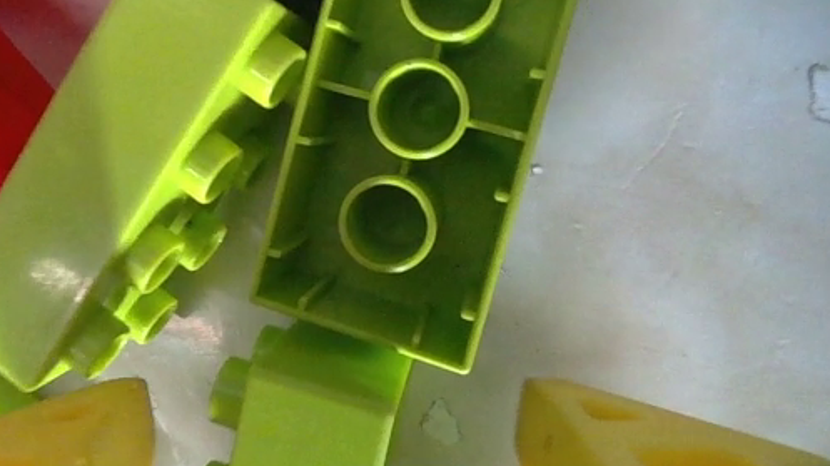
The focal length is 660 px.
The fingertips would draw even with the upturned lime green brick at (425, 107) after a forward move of 20 millimeters.
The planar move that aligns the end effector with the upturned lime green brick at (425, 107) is 13 millimeters to the right and 38 millimeters up.
